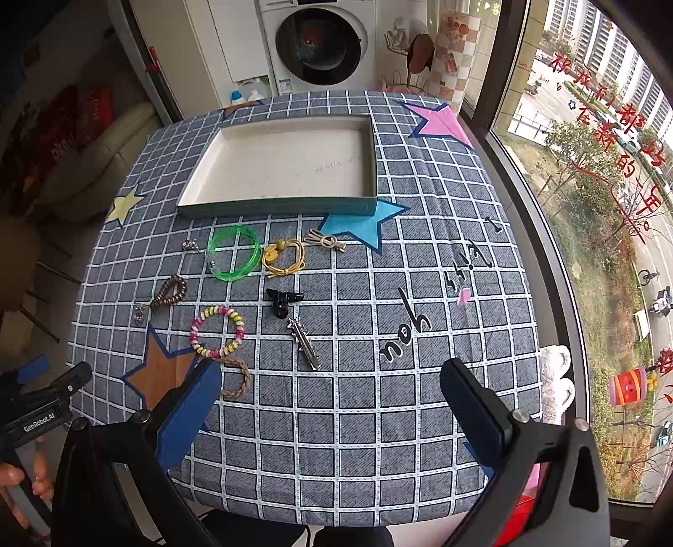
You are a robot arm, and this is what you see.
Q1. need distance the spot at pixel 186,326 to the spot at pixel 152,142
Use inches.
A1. It's about 21.7in.

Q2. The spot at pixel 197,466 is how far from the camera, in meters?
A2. It's roughly 0.223m from the lens.

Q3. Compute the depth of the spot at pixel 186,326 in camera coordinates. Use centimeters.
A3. About 29.0cm.

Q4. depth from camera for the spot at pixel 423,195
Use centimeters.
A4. Somewhere near 34.0cm.

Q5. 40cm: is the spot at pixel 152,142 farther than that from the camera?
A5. Yep.

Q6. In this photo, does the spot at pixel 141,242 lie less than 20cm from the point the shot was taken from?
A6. Nope.

